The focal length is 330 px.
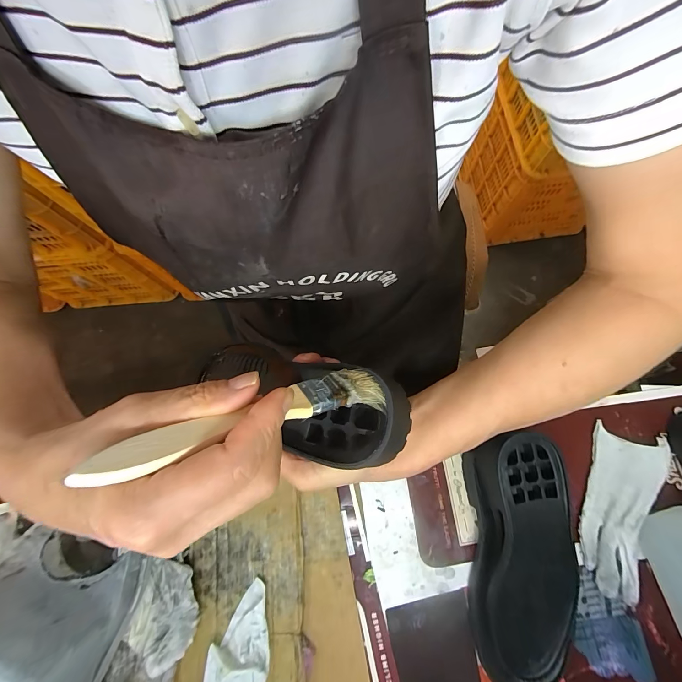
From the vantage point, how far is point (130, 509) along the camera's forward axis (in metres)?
0.125

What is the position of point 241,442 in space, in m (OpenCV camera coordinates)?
(-0.043, 0.044, 0.141)

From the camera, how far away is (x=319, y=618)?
333mm

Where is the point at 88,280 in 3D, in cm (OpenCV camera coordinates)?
(-77.8, -18.7, 100.7)

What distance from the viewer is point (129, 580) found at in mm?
303

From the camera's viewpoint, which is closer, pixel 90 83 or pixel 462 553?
pixel 90 83

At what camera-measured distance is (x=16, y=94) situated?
16.4cm

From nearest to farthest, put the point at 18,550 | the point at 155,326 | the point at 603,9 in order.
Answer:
the point at 603,9
the point at 18,550
the point at 155,326

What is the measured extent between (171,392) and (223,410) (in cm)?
2.7

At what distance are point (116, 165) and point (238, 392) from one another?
5.31 inches

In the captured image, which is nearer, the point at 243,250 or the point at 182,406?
the point at 182,406

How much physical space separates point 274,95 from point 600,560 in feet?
1.640

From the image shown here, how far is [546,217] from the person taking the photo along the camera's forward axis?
1.121m

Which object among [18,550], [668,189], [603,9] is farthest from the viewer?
[18,550]

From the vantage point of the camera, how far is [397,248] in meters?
0.231

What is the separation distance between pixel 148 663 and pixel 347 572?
0.662 ft

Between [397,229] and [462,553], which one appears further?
[462,553]

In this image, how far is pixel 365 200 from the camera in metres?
0.187

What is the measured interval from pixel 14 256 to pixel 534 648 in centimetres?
57.4

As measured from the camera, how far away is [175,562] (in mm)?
333

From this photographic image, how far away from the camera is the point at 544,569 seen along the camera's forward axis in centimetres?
30.9

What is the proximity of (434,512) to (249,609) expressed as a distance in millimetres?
213

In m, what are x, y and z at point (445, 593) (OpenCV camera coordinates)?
(0.110, 0.266, 0.344)
